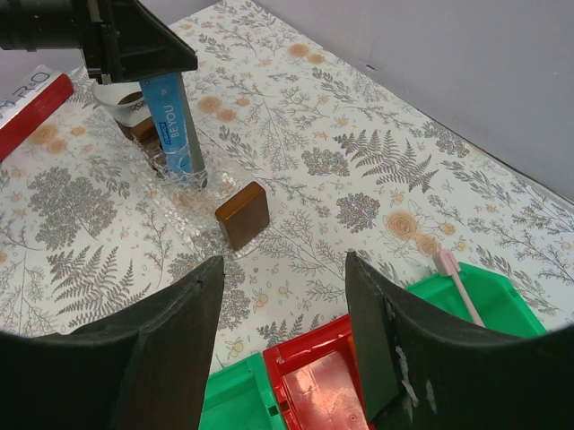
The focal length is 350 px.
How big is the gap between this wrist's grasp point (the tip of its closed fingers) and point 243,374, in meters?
0.227

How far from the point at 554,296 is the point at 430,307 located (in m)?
0.419

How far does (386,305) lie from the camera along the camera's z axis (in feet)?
0.302

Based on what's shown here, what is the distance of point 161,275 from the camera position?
428mm

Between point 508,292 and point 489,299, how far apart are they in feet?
0.099

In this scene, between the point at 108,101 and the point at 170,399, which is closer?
the point at 170,399

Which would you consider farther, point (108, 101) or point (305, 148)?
point (305, 148)

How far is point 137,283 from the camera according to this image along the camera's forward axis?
42.4cm

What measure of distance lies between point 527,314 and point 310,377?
213 mm

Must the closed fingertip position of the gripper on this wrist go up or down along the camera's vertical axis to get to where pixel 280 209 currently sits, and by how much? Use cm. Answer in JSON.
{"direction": "up", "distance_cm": 3.2}

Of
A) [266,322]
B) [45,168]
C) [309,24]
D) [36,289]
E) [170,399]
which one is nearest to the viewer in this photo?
[170,399]

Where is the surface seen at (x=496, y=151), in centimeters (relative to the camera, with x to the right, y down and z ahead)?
(31.0, -10.0, 51.8)

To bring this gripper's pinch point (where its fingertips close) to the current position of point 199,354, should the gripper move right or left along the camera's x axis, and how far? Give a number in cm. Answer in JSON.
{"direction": "left", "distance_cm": 2.6}

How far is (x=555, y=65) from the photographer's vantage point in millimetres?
406

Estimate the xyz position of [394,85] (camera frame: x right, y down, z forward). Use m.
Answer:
(0.178, -0.222, 0.584)

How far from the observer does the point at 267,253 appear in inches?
17.32

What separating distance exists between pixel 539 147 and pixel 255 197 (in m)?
0.395

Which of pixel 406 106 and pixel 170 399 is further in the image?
pixel 406 106

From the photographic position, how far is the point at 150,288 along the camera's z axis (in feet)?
1.379

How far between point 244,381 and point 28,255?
1.081ft

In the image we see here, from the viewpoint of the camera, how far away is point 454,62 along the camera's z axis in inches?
19.38

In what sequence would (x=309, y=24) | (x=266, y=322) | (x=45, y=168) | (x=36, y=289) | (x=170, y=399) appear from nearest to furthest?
(x=170, y=399)
(x=266, y=322)
(x=36, y=289)
(x=45, y=168)
(x=309, y=24)

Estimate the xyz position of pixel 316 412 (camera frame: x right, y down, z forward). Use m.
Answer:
(0.028, 0.191, 0.345)

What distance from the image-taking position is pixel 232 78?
60.7cm

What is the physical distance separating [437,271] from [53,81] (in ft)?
2.086

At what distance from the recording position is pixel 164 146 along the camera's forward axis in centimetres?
43.0

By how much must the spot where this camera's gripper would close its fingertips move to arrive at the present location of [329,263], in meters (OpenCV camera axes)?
(0.053, 0.036, 0.281)
